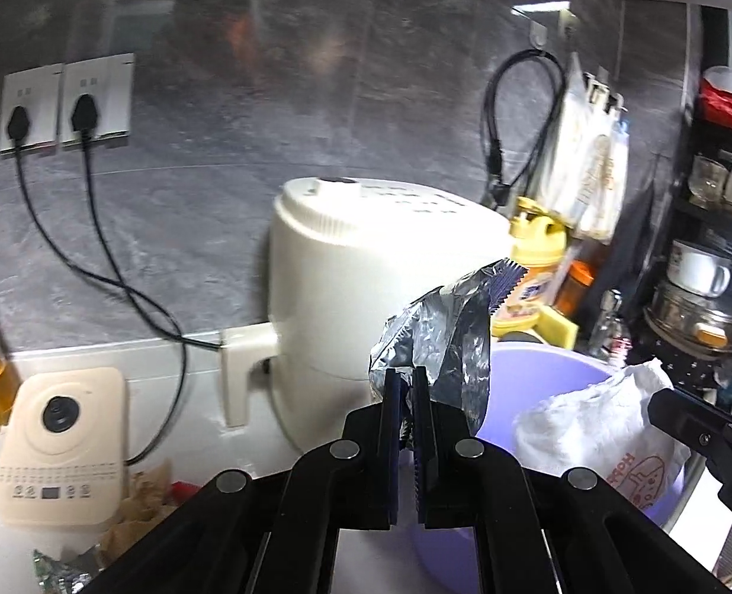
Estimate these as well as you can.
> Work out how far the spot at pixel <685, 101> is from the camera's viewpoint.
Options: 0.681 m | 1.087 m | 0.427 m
0.427 m
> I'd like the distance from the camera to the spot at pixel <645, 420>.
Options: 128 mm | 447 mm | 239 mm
128 mm
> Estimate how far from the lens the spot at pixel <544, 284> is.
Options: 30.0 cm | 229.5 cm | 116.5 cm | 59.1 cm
59.1 cm
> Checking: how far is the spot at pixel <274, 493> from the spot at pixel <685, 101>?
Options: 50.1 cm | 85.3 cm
85.3 cm
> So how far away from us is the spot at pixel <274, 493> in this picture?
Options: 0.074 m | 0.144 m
0.074 m
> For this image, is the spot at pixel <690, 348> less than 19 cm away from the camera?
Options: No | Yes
No
